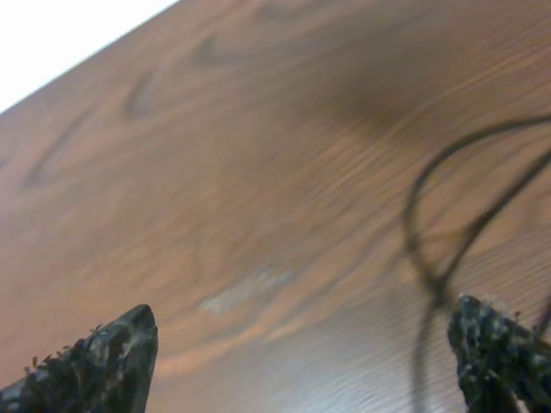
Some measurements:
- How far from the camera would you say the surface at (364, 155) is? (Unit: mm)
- Depth: 305mm.
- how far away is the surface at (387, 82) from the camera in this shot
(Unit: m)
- 0.309m or so.
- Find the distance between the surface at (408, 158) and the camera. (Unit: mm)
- Looks like 293mm.
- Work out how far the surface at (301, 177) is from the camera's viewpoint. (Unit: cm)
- The depth is 31.8cm.
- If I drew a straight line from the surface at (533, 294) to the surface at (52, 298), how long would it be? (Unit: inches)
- approx 16.6in
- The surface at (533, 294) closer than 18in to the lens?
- Yes.
